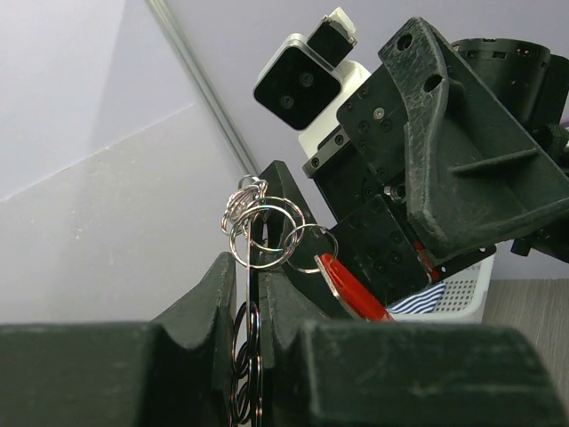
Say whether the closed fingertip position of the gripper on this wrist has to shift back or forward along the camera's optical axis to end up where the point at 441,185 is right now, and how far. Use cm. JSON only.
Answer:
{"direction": "back", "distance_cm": 3.2}

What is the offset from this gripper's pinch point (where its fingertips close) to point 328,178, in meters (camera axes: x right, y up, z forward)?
(0.041, 0.039, 0.080)

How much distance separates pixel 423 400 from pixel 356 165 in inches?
7.63

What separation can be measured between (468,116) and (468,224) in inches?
2.66

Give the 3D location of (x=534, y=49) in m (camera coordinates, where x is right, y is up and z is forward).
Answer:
(0.139, 0.092, 0.226)

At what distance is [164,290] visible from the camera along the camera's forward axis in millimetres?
808

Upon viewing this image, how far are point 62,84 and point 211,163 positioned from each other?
1.193 feet

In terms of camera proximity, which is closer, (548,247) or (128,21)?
(548,247)

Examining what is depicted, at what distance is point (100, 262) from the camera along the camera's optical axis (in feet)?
2.38

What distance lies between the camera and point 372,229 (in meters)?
0.19

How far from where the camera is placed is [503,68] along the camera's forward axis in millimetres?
229

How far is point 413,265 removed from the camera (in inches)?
7.09

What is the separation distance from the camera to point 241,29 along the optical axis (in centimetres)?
81.7

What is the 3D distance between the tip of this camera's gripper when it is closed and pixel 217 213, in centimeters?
80.2

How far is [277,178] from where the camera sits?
0.21m

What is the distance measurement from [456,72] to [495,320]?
630 millimetres

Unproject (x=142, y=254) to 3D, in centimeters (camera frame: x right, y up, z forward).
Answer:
(-30.0, -8.7, 78.7)

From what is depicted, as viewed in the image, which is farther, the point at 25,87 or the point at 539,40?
the point at 25,87

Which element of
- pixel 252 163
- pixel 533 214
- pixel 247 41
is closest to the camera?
pixel 533 214

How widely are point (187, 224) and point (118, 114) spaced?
0.924ft

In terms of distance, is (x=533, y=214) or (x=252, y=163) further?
(x=252, y=163)

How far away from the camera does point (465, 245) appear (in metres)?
0.10

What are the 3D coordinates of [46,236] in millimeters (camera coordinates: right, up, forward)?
(-434, -41, 663)

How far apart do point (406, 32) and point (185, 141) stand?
78.8 centimetres

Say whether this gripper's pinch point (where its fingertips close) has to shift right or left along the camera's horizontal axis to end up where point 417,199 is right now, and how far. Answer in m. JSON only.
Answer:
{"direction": "right", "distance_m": 0.053}

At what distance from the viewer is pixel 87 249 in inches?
27.97

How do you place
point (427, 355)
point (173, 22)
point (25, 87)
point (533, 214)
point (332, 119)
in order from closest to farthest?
point (427, 355), point (533, 214), point (332, 119), point (25, 87), point (173, 22)
